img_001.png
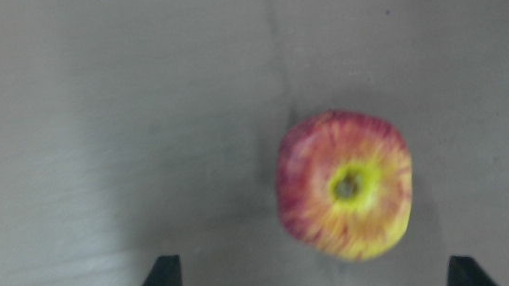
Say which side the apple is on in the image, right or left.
right
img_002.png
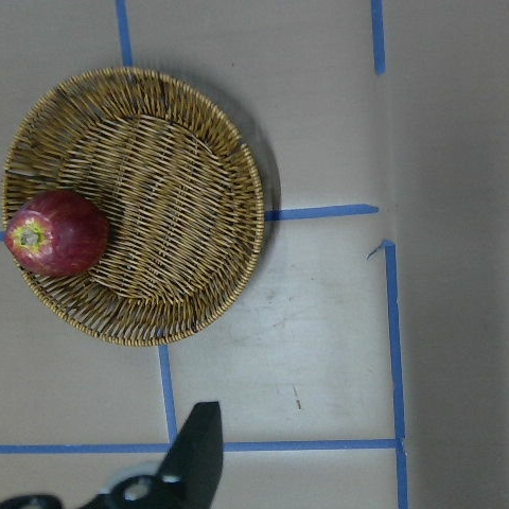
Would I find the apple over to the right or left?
left
